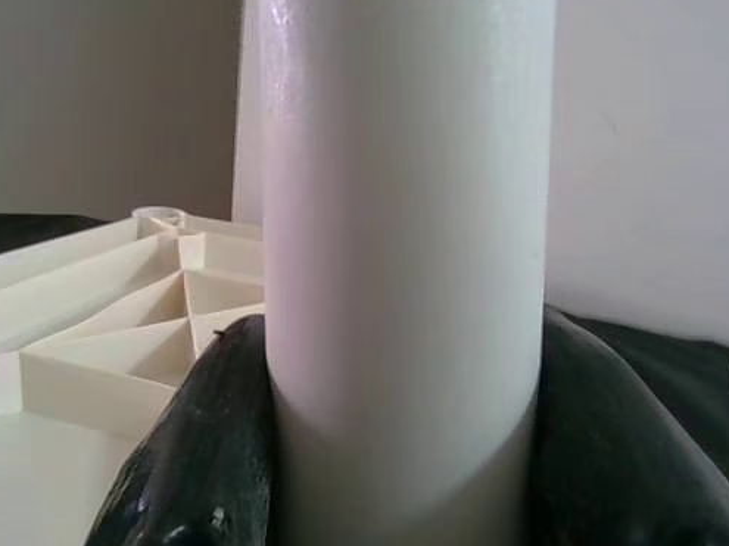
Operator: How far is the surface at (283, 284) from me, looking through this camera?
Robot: The surface at (283, 284) sits 0.067 m from the camera.
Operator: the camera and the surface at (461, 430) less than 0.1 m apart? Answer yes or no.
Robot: yes
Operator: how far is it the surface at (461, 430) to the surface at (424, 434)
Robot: The surface at (461, 430) and the surface at (424, 434) are 0.004 m apart.
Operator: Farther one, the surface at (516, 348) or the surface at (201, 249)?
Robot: Measured from the camera, the farther of the surface at (516, 348) and the surface at (201, 249) is the surface at (201, 249).
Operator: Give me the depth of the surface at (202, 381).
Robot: The estimated depth of the surface at (202, 381) from the camera is 0.068 m.
